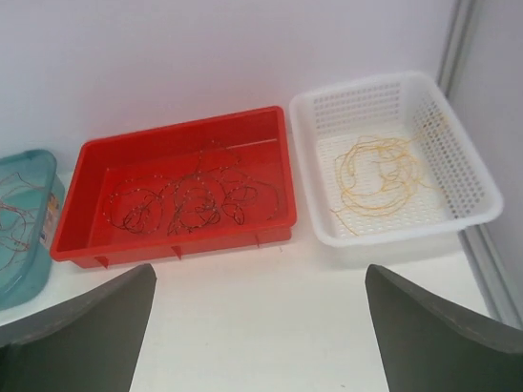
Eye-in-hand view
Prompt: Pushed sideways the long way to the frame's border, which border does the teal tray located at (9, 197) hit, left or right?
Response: right

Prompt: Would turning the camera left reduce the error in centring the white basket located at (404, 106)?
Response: no

